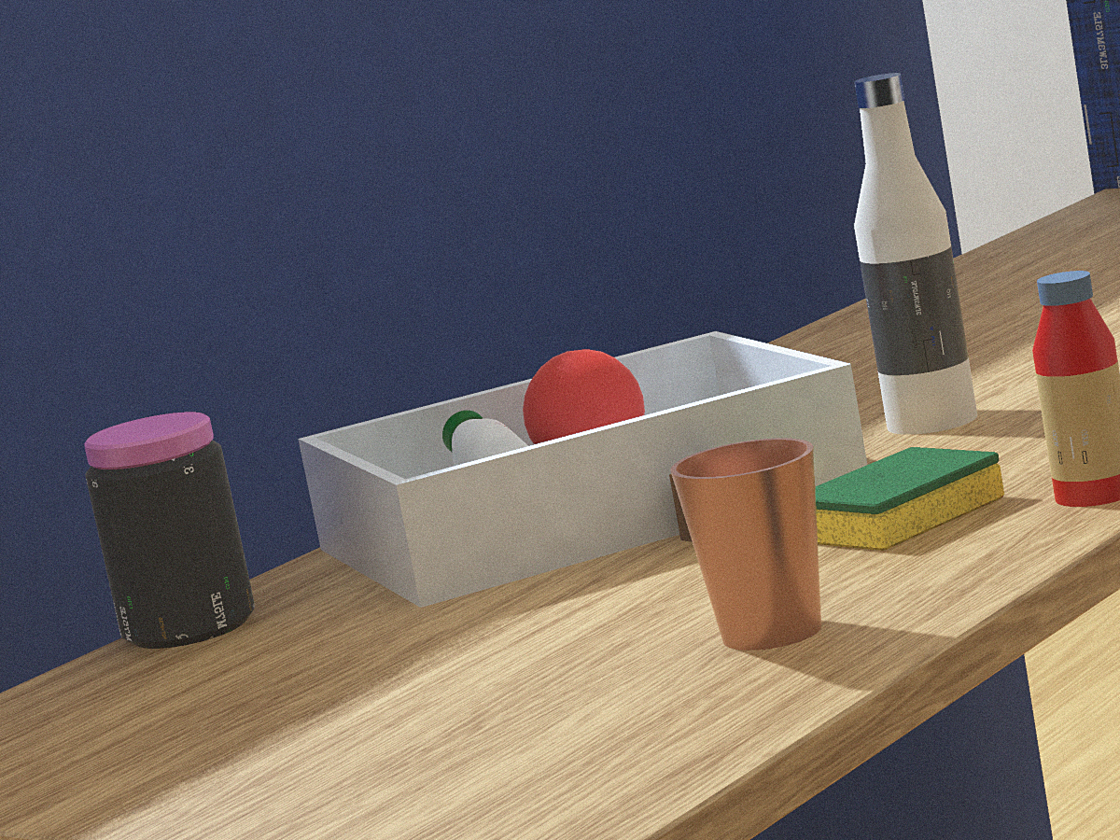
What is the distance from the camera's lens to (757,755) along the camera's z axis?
136.1 centimetres

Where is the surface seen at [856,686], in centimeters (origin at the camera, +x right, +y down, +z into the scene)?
(14.4, 13.0, 143.4)

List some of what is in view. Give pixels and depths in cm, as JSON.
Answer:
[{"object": "sponge", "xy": [904, 496], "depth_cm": 166.9}, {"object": "jar", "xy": [168, 530], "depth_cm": 171.8}]

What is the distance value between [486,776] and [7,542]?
0.636 meters

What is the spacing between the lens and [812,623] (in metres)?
1.527

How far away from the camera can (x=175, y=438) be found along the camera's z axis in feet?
5.628

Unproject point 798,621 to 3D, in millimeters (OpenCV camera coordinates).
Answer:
(123, 104, 1519)

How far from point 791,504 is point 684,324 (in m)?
1.025

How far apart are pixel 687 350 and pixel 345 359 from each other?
326mm

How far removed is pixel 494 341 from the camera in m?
2.324

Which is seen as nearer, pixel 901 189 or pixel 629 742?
pixel 629 742

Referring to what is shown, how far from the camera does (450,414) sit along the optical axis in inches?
75.61

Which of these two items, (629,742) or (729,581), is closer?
(629,742)

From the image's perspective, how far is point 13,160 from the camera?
1.947 meters

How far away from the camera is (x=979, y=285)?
7.820 ft

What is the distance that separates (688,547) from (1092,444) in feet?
0.811

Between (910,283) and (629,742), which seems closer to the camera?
(629,742)

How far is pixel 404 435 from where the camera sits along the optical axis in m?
1.911
